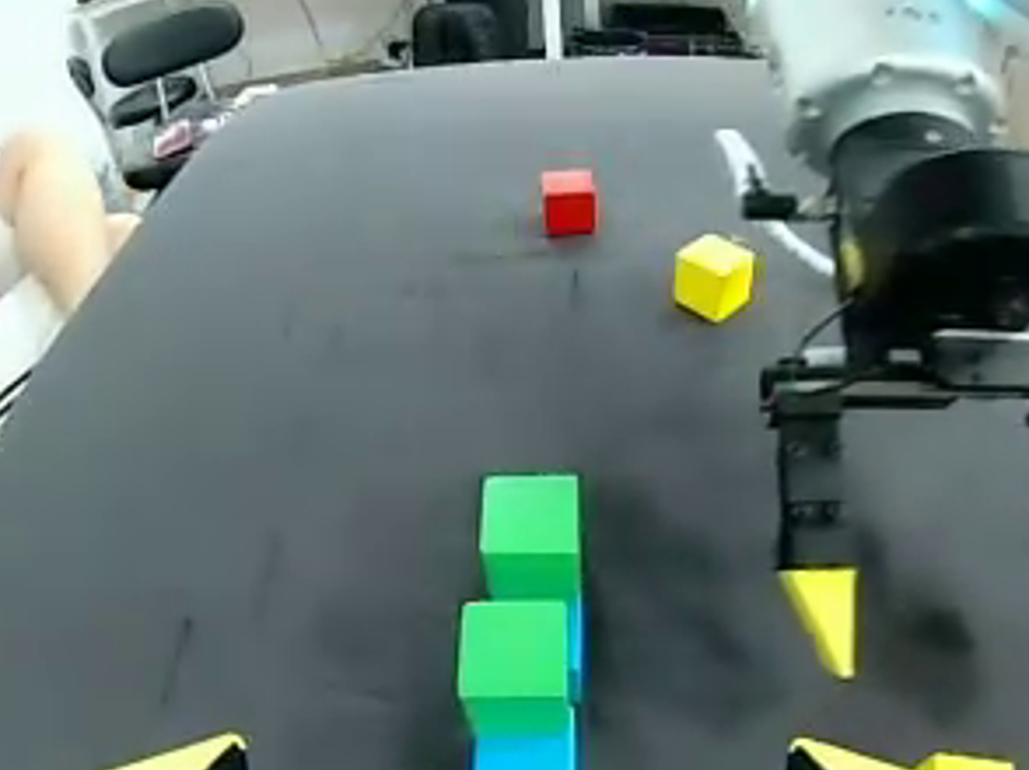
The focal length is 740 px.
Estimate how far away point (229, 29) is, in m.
1.27
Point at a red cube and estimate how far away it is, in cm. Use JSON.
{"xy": [568, 187], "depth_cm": 41.6}
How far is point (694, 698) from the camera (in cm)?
24.8
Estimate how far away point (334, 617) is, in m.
0.28
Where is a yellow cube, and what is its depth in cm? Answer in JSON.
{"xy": [715, 271], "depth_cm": 35.0}
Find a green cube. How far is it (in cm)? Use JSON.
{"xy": [530, 516], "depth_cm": 23.2}
